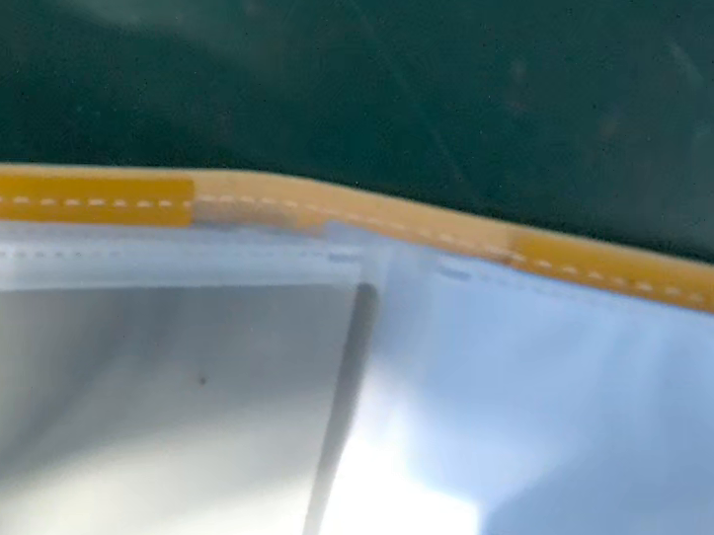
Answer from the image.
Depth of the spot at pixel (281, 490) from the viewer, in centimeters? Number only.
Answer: 10.1
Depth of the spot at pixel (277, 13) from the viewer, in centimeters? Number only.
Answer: 8.4
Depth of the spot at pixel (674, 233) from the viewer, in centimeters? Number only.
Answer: 9.8
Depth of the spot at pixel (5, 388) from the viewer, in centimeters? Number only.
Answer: 7.9
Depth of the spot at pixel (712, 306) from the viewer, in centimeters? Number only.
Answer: 9.5
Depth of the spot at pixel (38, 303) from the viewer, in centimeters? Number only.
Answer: 7.6
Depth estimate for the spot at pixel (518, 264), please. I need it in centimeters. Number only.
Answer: 9.1
